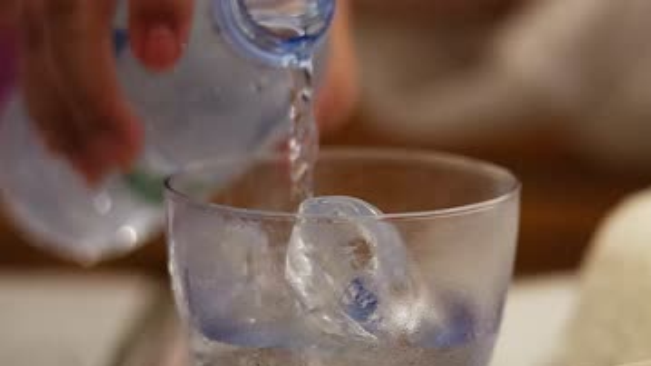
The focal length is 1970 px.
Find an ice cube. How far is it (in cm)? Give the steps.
Position in the image: (354, 270)
Opposite edges: (300, 207), (408, 334)
Apparent size = sqrt((408 - 300)^2 + (334 - 207)^2) = 167 px
True size: about 3.6 cm
Depth = focal length * true size / apparent size = 1970 * 3.6 / 167 = 42.5 cm
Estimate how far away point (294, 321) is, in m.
0.425
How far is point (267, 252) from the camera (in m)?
0.425
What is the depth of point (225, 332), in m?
0.433
